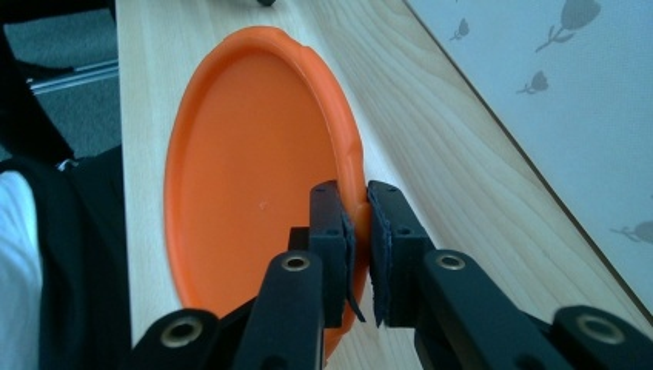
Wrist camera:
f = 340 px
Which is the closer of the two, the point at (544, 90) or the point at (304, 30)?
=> point at (544, 90)
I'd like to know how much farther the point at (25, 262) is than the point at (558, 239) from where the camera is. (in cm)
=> 4.2
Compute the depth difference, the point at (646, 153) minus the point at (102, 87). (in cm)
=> -89.2
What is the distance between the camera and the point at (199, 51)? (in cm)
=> 28.8
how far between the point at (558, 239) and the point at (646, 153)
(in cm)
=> 6.6
